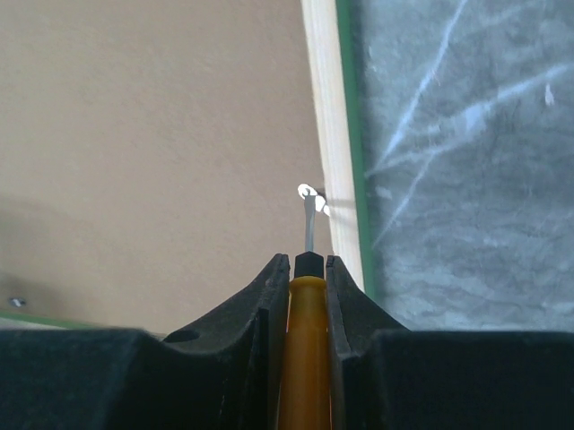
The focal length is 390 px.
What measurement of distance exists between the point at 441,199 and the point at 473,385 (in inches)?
6.74

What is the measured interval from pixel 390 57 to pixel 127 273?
230 mm

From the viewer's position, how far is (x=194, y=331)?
7.8 cm

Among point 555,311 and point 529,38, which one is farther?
point 555,311

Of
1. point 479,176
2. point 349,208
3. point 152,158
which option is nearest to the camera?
point 479,176

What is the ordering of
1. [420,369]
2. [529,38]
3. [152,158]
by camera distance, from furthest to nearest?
[152,158], [529,38], [420,369]

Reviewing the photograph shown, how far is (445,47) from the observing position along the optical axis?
163 mm

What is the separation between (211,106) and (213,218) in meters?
0.066

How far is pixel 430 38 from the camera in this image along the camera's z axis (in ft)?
0.539

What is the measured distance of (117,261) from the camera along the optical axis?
0.954ft

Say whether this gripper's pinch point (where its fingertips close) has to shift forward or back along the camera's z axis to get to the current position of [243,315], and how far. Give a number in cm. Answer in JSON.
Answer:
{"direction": "back", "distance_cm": 6.2}

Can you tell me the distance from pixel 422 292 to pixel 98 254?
23.1 centimetres

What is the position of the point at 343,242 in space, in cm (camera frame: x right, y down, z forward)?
(3.0, 1.4, 20.0)

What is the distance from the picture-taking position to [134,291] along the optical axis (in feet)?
0.969

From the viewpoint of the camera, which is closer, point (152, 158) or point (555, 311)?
point (555, 311)

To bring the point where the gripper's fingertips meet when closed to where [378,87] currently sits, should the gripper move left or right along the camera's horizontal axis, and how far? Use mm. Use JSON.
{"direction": "right", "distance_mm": 36}

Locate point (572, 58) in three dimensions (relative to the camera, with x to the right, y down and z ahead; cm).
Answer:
(11.5, -6.3, 14.5)

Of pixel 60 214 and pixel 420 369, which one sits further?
pixel 60 214

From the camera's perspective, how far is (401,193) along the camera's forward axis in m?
0.195

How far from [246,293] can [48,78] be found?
0.762 ft

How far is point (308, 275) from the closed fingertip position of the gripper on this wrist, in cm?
2.3

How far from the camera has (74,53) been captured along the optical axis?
0.788 ft

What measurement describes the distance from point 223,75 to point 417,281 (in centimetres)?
15.1

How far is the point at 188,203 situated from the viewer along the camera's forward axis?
24.4 centimetres

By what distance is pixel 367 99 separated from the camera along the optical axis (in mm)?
186

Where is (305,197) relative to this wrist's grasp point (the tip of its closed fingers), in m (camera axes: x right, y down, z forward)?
(0.002, -0.027, 0.059)

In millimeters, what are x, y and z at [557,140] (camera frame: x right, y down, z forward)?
(116, -32, 157)
